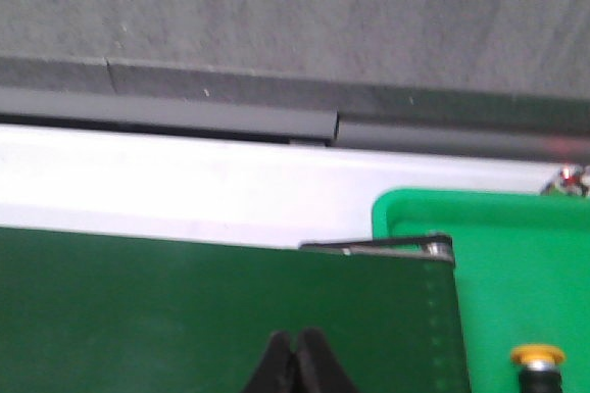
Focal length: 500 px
Which side would I find the green tray @ x=539, y=275 on relative to my fingers, left or right?
[1] left [2] right
2
what depth is the green tray @ x=539, y=275 at
[1] 116 millimetres [2] 229 millimetres [3] 452 millimetres
3
